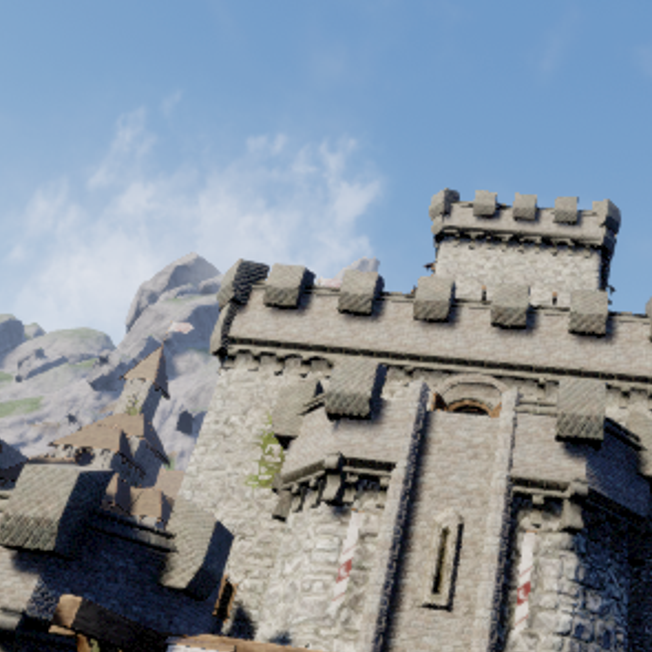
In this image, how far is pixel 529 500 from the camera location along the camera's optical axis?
1935 cm

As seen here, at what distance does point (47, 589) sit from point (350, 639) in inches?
288

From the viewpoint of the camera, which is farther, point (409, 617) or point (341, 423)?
point (341, 423)

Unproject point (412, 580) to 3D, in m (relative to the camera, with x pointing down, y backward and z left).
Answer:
(7.04, -18.81, -2.42)

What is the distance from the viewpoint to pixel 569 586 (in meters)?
17.9

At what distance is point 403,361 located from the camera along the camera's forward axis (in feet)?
87.4

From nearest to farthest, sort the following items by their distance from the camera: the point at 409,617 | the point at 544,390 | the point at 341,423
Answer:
1. the point at 409,617
2. the point at 341,423
3. the point at 544,390

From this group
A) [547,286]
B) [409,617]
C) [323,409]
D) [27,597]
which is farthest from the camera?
[547,286]

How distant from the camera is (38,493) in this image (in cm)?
1692

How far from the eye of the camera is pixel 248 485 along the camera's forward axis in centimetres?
2539

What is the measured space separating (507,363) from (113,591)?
15.0 m

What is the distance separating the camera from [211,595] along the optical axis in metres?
19.4

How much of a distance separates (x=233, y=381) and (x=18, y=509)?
11.9m

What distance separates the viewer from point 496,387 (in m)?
25.4

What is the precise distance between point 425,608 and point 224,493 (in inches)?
373

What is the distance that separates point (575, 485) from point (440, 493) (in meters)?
3.91

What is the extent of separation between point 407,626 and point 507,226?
30.0 meters

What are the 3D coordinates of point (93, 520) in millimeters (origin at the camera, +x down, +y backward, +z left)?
(4610, -17402, 5177)

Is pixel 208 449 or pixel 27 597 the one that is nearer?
pixel 27 597

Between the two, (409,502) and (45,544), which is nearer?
(45,544)

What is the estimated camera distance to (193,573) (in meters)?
17.6

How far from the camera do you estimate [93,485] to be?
57.4 ft

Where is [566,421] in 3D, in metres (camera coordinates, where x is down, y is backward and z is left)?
(2.79, -19.40, -7.01)
